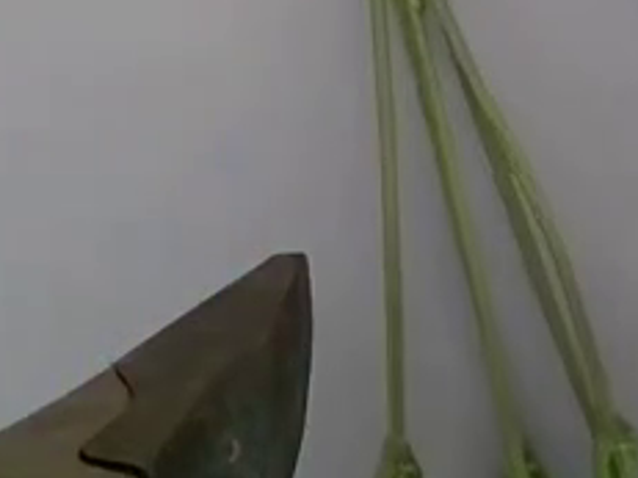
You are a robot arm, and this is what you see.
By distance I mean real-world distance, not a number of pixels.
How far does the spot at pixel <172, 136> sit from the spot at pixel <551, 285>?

Around 59 millimeters, point to point.

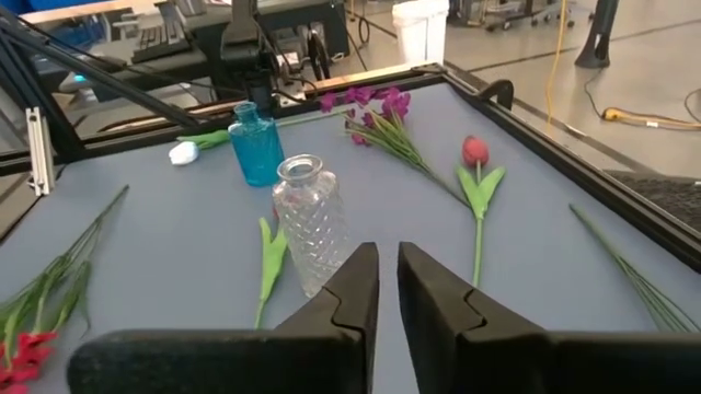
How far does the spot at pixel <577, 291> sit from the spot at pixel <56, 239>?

Around 604 millimeters, point to point.

